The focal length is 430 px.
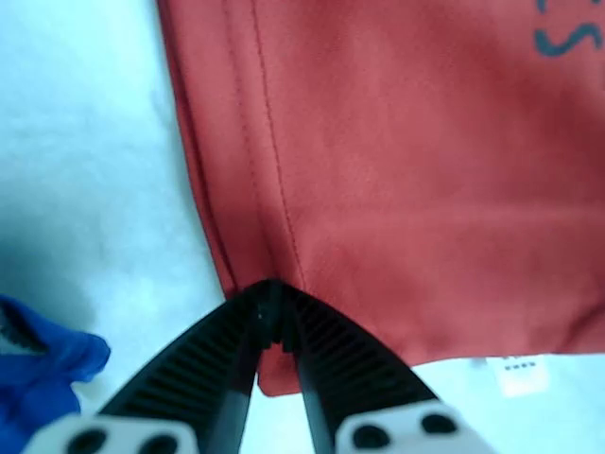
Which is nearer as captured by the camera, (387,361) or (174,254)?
(387,361)

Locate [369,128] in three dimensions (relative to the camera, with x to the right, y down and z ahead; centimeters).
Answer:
(2.0, -2.9, 12.6)

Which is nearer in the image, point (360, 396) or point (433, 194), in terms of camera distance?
point (360, 396)

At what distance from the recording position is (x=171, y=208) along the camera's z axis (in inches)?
4.53

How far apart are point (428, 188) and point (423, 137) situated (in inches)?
0.64

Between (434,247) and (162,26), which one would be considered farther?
(434,247)

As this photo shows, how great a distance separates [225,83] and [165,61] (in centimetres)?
1.5

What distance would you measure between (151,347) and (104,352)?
0.062ft

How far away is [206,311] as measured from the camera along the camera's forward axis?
127 millimetres

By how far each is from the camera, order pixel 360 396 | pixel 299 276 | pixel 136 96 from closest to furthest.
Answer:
pixel 360 396
pixel 136 96
pixel 299 276

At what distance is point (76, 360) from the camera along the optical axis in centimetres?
10.5

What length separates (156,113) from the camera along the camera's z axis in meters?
0.106

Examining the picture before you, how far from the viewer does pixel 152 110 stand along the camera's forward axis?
0.347ft

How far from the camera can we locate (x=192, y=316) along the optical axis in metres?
0.128

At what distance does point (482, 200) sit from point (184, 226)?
0.095 meters

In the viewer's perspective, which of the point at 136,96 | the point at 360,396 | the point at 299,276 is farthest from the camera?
the point at 299,276

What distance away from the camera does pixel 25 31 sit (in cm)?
9.9

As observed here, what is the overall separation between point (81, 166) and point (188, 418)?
7.0cm

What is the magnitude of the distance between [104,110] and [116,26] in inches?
0.78

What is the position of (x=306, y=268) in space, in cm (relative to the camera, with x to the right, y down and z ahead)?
(0.1, 1.2, 12.9)

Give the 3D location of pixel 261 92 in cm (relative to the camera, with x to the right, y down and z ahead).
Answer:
(-1.1, -3.6, 11.3)

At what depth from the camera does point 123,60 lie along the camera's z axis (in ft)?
0.333

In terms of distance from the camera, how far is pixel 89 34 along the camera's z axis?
10.0 centimetres
